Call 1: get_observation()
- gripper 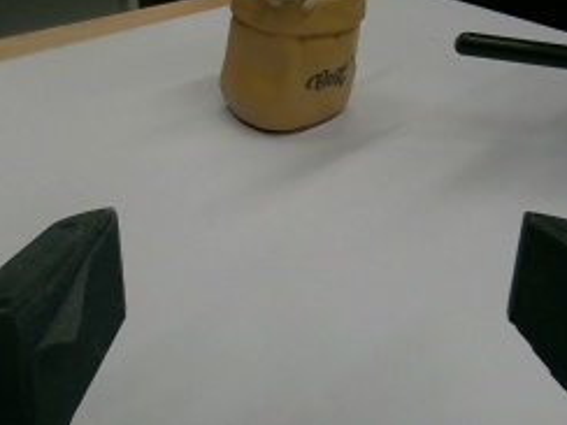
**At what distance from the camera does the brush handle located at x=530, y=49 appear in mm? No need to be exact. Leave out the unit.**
273

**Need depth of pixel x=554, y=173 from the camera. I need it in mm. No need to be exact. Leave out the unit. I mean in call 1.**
291

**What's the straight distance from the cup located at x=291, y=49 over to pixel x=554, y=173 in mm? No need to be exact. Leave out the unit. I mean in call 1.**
165

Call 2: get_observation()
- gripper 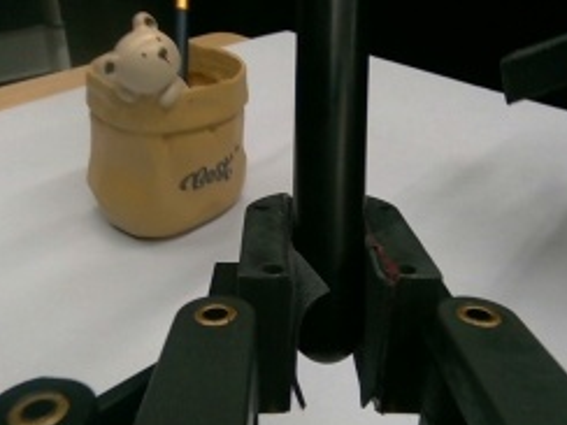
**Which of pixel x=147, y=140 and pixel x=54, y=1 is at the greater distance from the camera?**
pixel x=54, y=1

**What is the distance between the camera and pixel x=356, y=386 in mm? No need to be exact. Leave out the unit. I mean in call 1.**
176

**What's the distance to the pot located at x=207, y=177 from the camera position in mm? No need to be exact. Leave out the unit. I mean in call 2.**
248

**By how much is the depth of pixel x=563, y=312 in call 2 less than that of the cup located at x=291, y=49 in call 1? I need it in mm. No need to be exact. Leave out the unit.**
39

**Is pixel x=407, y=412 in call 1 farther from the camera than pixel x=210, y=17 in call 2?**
No

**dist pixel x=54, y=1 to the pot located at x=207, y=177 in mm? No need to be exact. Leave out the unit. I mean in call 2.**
1605

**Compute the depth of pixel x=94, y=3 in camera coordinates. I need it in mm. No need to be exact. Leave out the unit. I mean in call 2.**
1717

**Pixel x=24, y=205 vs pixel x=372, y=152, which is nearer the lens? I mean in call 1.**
pixel x=24, y=205

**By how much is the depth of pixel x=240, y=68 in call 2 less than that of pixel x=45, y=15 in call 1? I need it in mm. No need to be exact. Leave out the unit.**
1351

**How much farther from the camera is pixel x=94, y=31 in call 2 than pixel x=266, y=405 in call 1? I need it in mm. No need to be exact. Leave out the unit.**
1577

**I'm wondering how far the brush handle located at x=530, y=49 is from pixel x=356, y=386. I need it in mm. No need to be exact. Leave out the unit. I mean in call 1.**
206

